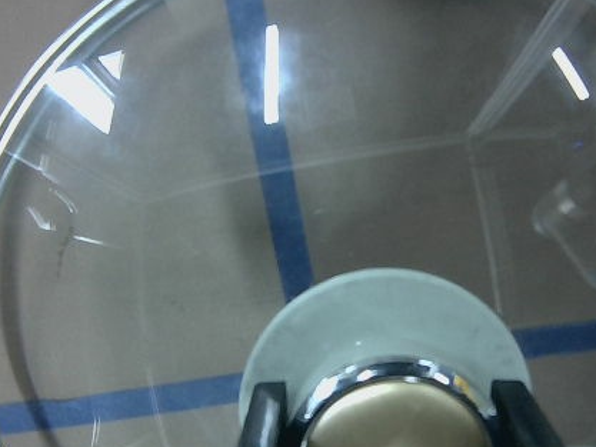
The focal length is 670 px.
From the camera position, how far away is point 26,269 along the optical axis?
0.203 metres

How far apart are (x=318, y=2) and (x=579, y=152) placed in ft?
0.270

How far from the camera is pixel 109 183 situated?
19.7 centimetres

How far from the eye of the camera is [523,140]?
0.183 metres

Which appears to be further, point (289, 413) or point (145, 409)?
point (145, 409)

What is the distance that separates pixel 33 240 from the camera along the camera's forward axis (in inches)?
7.93

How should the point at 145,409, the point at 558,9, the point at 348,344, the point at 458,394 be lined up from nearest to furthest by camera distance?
the point at 458,394 → the point at 348,344 → the point at 558,9 → the point at 145,409

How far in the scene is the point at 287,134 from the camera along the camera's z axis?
19.0cm

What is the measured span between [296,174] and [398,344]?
2.68 inches

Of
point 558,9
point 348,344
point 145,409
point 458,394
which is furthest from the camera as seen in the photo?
point 145,409

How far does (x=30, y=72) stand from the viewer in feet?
0.646

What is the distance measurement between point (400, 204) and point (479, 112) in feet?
0.110

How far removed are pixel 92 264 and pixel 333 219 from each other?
73 mm

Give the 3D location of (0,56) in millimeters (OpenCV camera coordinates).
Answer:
(-85, -48, 200)

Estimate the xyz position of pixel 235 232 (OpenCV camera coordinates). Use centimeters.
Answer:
(-1.8, 0.3, 19.6)

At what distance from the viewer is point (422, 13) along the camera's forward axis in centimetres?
18.1

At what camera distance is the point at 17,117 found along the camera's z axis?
0.198 m

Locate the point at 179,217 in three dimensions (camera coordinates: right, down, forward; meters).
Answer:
(-0.034, -0.002, 0.197)

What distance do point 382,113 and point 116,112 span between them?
74 millimetres

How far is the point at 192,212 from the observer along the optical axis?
7.72 inches

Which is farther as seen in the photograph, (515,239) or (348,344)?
(515,239)

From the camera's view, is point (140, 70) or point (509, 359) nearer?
point (509, 359)

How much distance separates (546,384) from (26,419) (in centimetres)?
16.3
